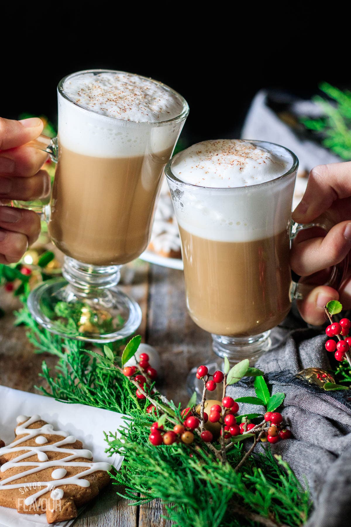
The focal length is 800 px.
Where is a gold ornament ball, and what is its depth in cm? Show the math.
Location: (209, 424)
Edges: (206, 400), (216, 438)
Span in the image = √((216 - 206)² + (438 - 400)²) = 39 px
Physical span ≈ 2.1 cm
Depth = focal length · physical span / span in the image = 800 · 2.1 / 39 = 43.1 cm
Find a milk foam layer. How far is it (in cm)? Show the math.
Location: (235, 200)
Edges: (173, 200), (292, 191)
Span in the image = √((292 - 173)² + (200 - 191)²) = 119 px
Physical span ≈ 6.4 cm
Depth = focal length · physical span / span in the image = 800 · 6.4 / 119 = 43.0 cm
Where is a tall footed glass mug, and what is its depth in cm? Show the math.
Location: (104, 196)
Edges: (79, 337), (125, 73)
Span in the image = √((125 - 79)² + (337 - 73)²) = 268 px
Physical span ≈ 16.0 cm
Depth = focal length · physical span / span in the image = 800 · 16.0 / 268 = 47.8 cm
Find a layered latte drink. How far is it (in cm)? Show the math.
Location: (234, 233)
Edges: (228, 139), (240, 335)
Span in the image = √((240 - 228)² + (335 - 139)²) = 196 px
Physical span ≈ 10.8 cm
Depth = focal length · physical span / span in the image = 800 · 10.8 / 196 = 44.1 cm
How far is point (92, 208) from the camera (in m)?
0.476
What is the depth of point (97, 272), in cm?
53.0
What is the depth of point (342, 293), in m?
0.475
